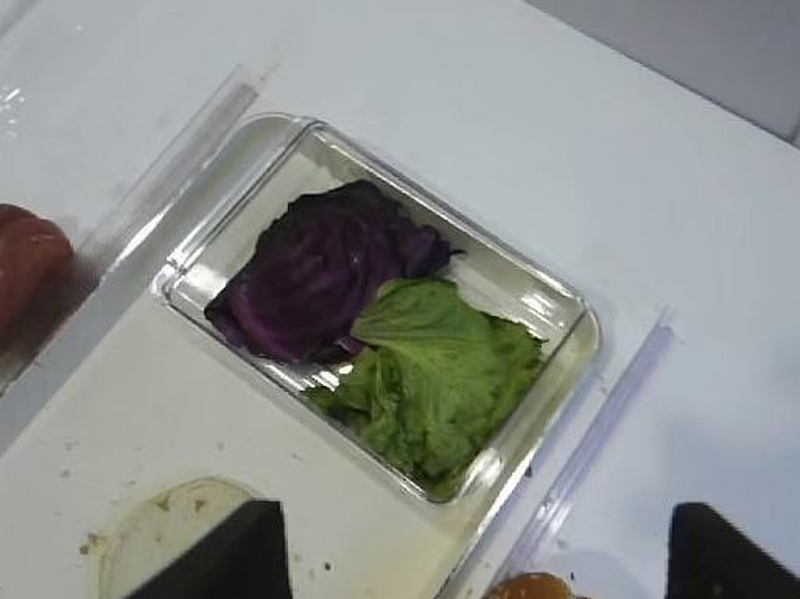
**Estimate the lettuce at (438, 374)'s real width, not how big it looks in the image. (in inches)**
Approximately 3.8 in

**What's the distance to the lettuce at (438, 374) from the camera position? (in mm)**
Approximately 402 mm

